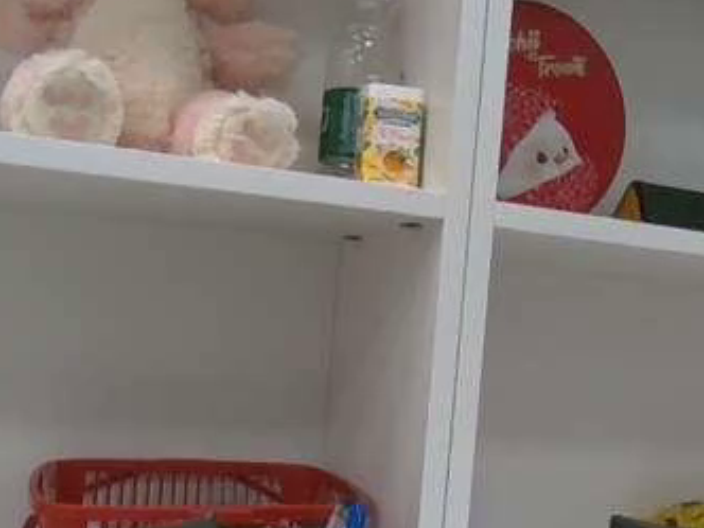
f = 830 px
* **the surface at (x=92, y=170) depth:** 19.7 in
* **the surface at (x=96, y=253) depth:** 28.7 in
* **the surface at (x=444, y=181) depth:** 22.8 in
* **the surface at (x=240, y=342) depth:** 30.1 in
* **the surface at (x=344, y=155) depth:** 25.4 in
